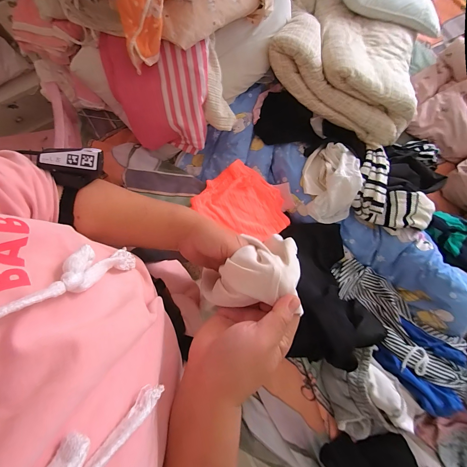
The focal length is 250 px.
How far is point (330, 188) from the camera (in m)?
0.722
